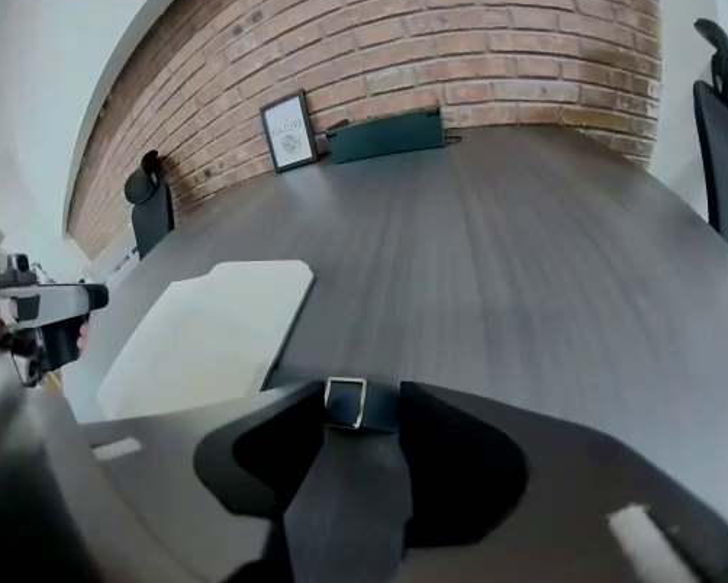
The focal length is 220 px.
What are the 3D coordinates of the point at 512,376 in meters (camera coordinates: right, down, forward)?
(0.078, 0.046, 0.099)

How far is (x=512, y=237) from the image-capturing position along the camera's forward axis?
162mm

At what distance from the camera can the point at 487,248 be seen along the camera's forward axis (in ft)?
0.530

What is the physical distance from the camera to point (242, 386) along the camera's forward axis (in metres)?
0.134

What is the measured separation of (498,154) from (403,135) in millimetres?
181

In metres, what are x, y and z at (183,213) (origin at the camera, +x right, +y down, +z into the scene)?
(-0.906, -0.374, 0.866)

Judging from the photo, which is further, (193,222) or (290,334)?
(193,222)

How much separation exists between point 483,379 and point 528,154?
0.369 meters

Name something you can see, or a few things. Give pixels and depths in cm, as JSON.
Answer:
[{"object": "green box", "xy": [386, 134], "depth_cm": 36.7}, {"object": "metal buckle", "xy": [358, 403], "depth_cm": 10.3}]

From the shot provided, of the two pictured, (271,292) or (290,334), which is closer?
(290,334)

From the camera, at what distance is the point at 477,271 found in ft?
0.493

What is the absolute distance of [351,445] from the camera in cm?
10.0

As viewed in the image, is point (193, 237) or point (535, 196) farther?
point (193, 237)

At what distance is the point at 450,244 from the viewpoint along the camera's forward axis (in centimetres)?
17.7

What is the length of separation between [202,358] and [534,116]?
2.518 feet

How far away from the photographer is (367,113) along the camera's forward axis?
45.9 centimetres

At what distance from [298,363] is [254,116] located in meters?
0.728

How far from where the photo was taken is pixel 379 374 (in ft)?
0.402
